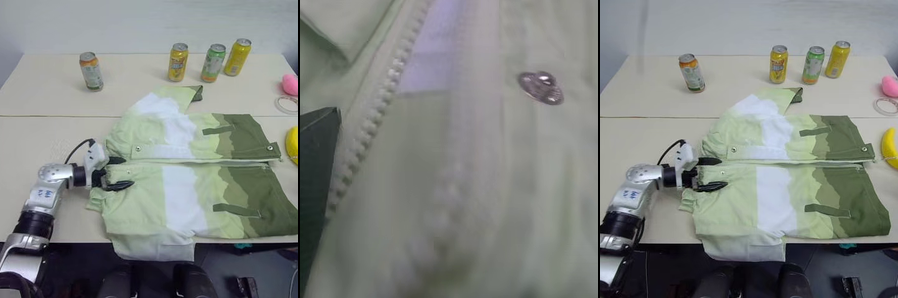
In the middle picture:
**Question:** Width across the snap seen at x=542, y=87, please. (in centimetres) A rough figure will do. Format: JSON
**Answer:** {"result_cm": 1}

